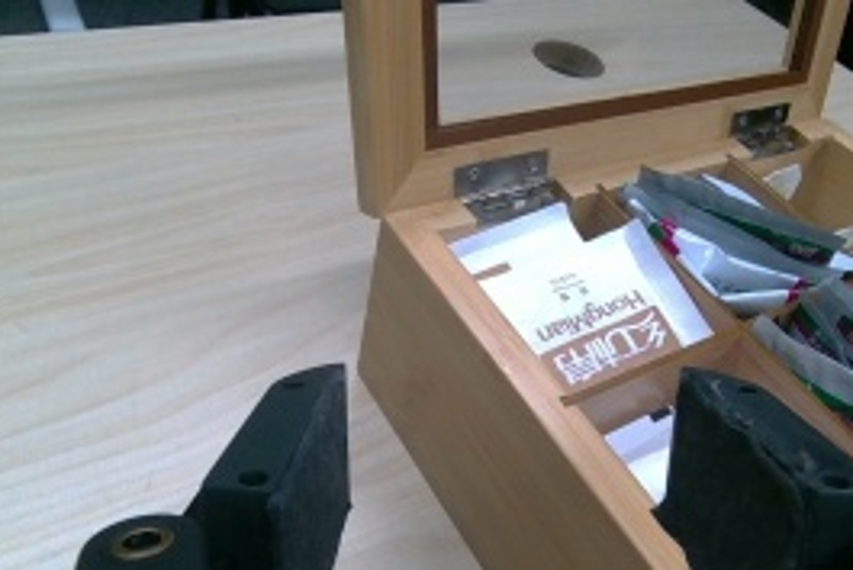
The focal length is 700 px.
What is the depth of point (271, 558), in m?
0.072
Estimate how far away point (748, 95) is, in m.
0.278
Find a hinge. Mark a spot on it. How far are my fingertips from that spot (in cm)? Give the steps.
Where the fingertips would meet: at (513, 433), depth ≈ 11.4 cm
Hinge: at (503, 185), depth ≈ 22.8 cm
Ahead = object depth - fingertip depth = 22.8 - 11.4 = 11.4 cm
Right of the fingertips ≈ 0.7 cm
Down from the fingertips ≈ -7.3 cm
Total distance = √(ahead² + right² + down²) = √(11.4² + 0.7² + (-7.3)²) = 13.6 cm
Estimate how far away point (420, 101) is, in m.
0.200
